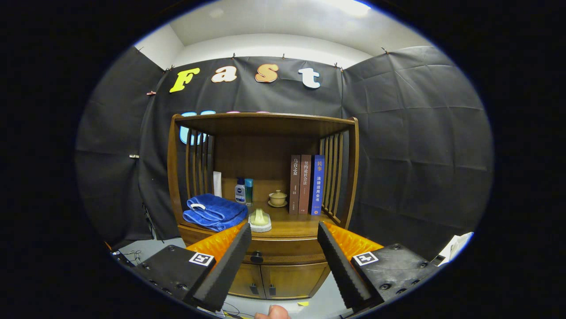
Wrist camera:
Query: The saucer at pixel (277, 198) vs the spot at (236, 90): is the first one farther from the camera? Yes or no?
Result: No.
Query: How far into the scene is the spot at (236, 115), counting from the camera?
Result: About 33.6 cm from the camera.
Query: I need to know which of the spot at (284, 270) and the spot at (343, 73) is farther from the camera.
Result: The spot at (343, 73) is deeper.
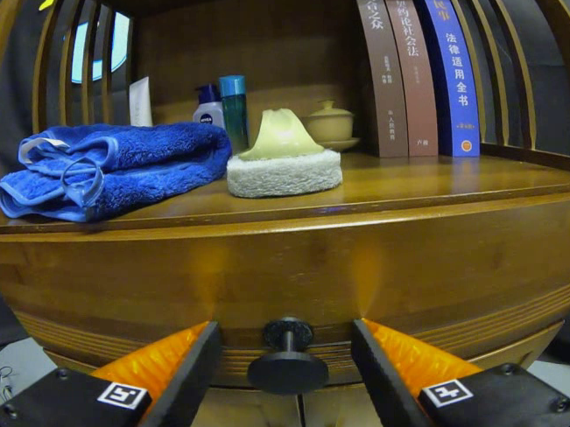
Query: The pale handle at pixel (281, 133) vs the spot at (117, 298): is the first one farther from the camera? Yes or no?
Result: Yes.
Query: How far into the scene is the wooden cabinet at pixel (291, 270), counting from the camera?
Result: About 12.7 cm from the camera.
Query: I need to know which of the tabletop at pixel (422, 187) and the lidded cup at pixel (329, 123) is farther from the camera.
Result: The lidded cup is deeper.
